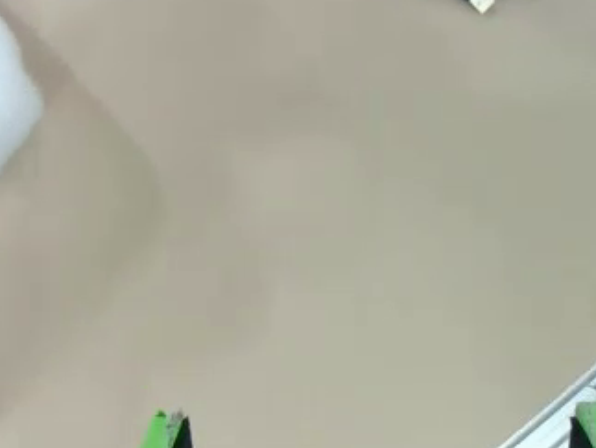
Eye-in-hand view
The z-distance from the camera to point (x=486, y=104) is 41.7 cm.
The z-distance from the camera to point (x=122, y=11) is 41.8 cm.
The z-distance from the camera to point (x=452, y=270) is 41.8 cm.
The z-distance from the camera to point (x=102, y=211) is 41.8 cm.
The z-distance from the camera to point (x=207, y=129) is 41.7 cm.
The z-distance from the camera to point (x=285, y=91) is 41.7 cm.
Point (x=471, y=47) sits 41.7 cm from the camera.
